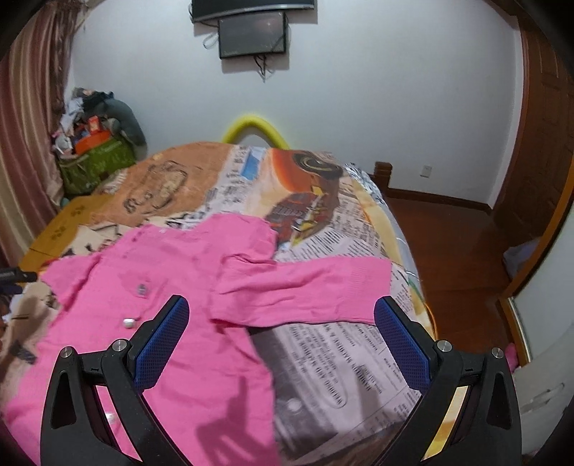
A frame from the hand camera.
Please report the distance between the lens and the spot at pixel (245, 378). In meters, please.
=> Its depth is about 0.181 m.
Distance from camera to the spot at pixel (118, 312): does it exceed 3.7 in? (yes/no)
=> yes
